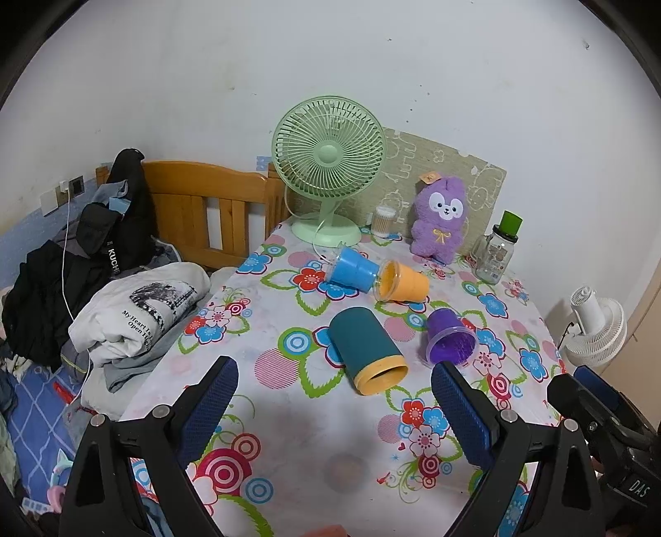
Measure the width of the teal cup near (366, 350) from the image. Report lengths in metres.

about 0.066 m

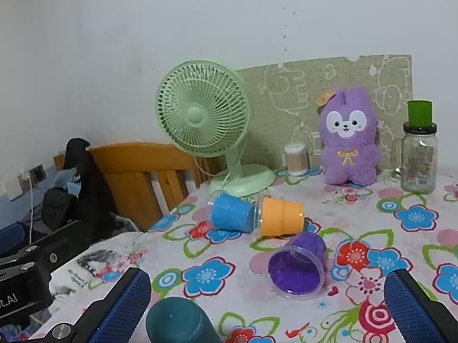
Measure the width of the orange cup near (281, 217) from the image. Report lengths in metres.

about 0.072 m

